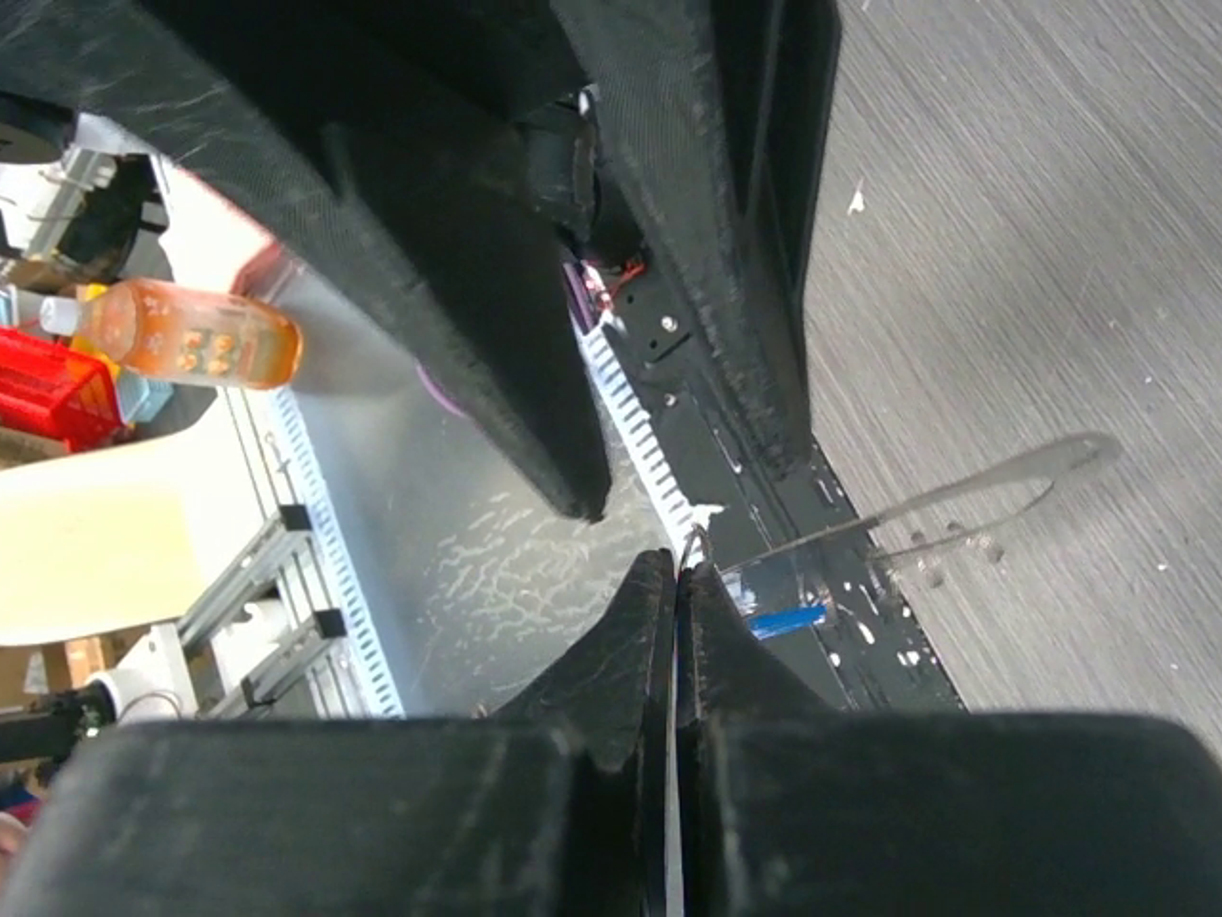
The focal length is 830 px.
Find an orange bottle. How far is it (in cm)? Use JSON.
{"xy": [184, 335], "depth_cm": 73.1}
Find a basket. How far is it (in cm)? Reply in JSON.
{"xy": [10, 377], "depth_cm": 246.9}
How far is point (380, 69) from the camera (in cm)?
12.4
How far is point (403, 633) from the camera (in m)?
0.737
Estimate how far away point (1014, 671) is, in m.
0.454
